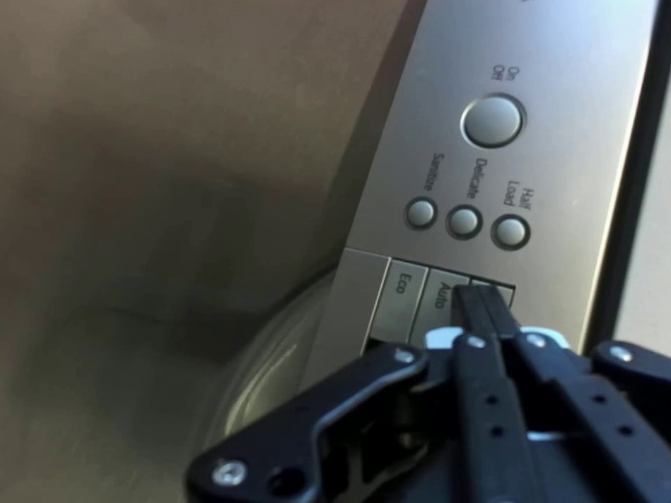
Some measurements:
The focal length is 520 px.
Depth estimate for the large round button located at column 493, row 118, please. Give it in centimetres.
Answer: 19.6 centimetres.
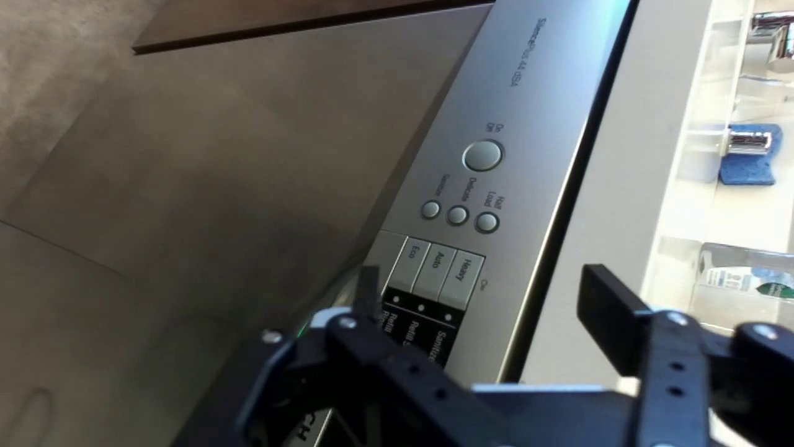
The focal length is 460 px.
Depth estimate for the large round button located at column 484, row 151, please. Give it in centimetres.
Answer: 26.5 centimetres.
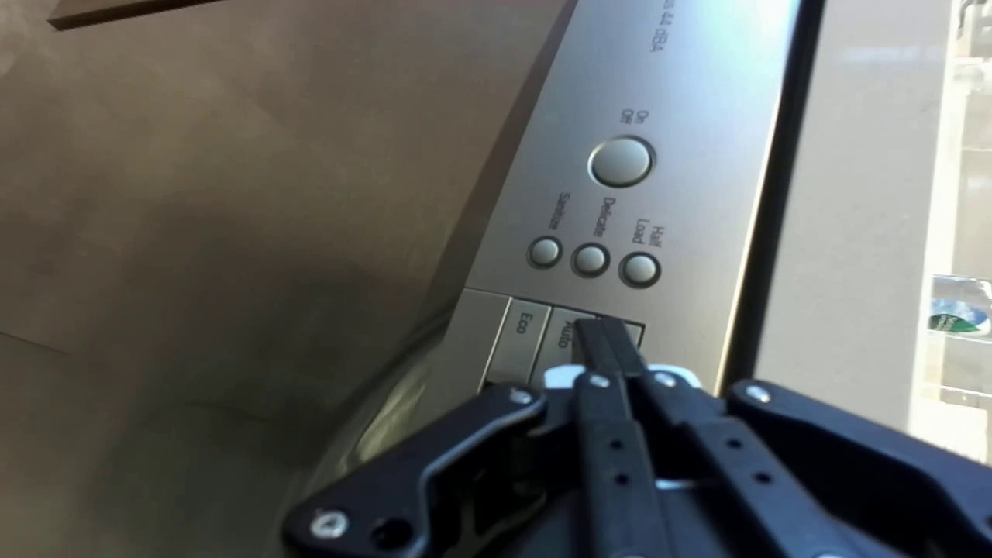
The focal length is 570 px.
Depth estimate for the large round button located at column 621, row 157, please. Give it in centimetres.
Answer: 20.9 centimetres.
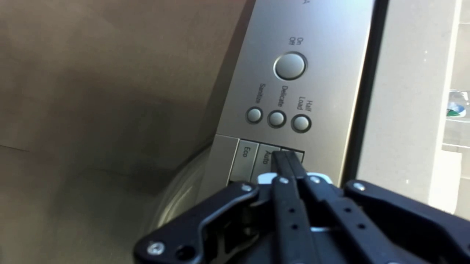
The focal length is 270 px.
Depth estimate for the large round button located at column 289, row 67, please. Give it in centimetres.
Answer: 19.6 centimetres.
